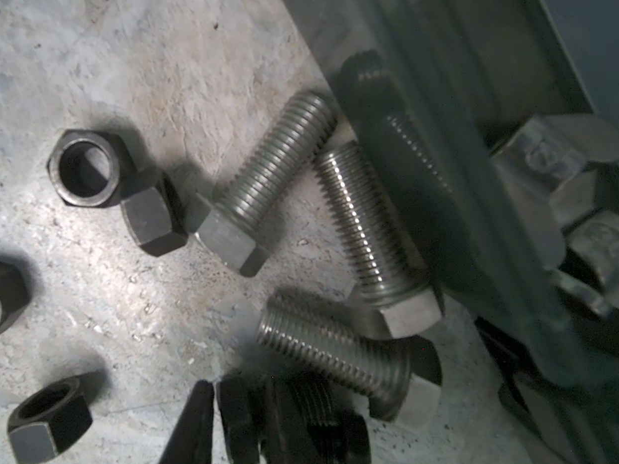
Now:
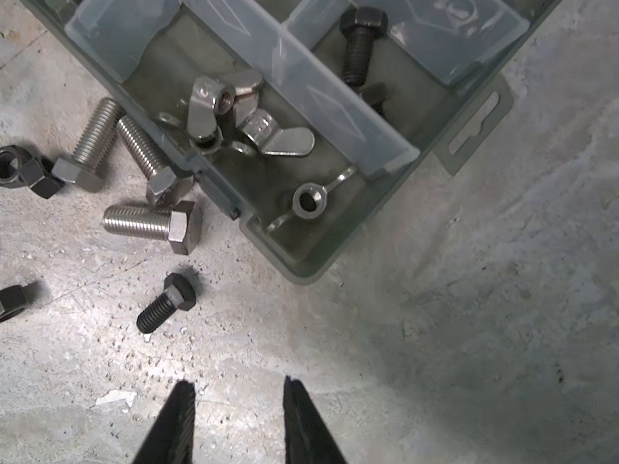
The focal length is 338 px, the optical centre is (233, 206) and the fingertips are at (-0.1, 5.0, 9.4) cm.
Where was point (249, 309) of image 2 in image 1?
out of view
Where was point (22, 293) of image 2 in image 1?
[83, 407]
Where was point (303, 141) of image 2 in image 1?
out of view
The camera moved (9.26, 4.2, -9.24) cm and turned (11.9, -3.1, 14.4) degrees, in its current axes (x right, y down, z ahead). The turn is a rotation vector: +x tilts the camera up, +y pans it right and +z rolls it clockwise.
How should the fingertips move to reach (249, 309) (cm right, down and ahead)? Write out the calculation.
Match in image 1: out of view, so can't triangulate
Estimated depth ≈ 18.3 cm
Right of the camera ≈ 0.8 cm
Down from the camera ≈ 5.2 cm
Offset = (right, down, depth) - fingertips = (0.8, 5.2, 18.3) - (-0.1, 5.0, 9.4) = (0.9, 0.2, 8.9) cm
Between the fingers? no
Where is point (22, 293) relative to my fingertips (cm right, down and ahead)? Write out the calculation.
Match in image 1: (83, 407)
Lens distortion: small
Without the rotation = (83, 407) rotated by (-11.9, 3.1, -14.4) degrees = (152, 547)
Shift in y = 547 - 293 = 254 px
Pixels from centre = 547 - 206 = 341 px
Depth = (focal length * move down - pixels from centre * move ahead) / shift = (338 * 4.2 - 341 * (-9.24)) / 254 = (1419.6 - (-3150.84)) / 254 = 4570.44 / 254 = 18.0 cm
Right of the camera ≈ -11.4 cm
Down from the camera ≈ 4.3 cm
Offset = (right, down, depth) - fingertips = (-11.4, 4.3, 18.0) - (-0.1, 5.0, 9.4) = (-11.3, -0.7, 8.6) cm
Between the fingers? no
